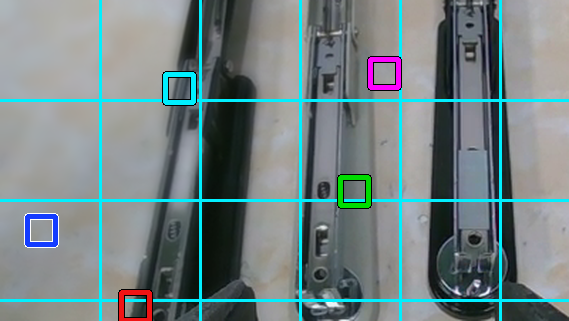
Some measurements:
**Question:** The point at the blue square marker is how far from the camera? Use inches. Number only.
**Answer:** 12.6

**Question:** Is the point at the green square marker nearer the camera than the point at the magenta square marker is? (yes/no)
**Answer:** Yes.

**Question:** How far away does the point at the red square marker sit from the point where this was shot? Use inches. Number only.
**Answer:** 9.6

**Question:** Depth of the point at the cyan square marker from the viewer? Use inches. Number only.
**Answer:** 11.8

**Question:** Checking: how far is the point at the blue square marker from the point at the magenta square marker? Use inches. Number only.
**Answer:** 7.3

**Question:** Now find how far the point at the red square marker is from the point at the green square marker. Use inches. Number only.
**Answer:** 3.9

